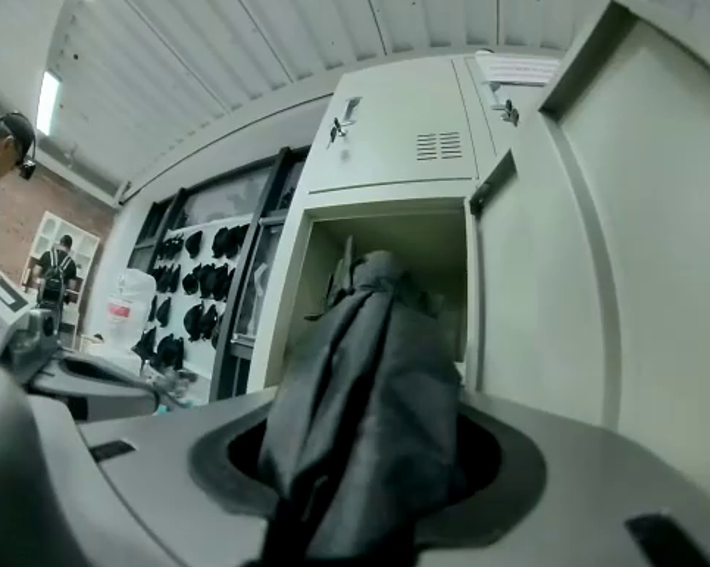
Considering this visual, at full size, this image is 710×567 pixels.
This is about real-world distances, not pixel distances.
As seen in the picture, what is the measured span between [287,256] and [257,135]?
1.792 metres

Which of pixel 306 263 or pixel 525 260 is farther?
pixel 306 263

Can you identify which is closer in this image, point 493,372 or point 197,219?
point 493,372

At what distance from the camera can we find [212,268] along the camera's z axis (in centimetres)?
155.8

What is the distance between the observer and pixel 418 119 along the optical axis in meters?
0.317

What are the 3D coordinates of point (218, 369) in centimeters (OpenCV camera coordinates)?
(-81.5, 51.0, 117.4)

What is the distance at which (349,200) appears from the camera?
1.020 ft

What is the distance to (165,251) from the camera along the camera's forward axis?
78.06 inches

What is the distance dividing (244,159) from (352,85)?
5.882 ft

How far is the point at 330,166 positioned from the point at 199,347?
5.523 feet

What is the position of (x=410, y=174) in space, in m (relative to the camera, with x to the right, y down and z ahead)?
(0.078, -0.156, 0.289)

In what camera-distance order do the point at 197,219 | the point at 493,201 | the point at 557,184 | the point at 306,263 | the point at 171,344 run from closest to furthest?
the point at 557,184 → the point at 493,201 → the point at 306,263 → the point at 171,344 → the point at 197,219

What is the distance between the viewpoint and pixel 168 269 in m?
1.872

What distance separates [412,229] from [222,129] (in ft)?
7.118

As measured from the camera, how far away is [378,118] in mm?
350

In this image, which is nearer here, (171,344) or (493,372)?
(493,372)

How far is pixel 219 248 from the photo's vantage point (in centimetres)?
158.5

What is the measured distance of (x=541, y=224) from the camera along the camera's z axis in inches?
4.92

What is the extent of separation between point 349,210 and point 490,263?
20.8cm

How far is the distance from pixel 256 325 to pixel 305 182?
44.65 inches

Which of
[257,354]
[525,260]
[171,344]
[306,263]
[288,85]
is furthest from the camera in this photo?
[171,344]

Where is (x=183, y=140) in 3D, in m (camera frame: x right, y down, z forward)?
(-1.872, -1.516, 1.811)

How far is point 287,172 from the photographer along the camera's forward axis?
1628 millimetres
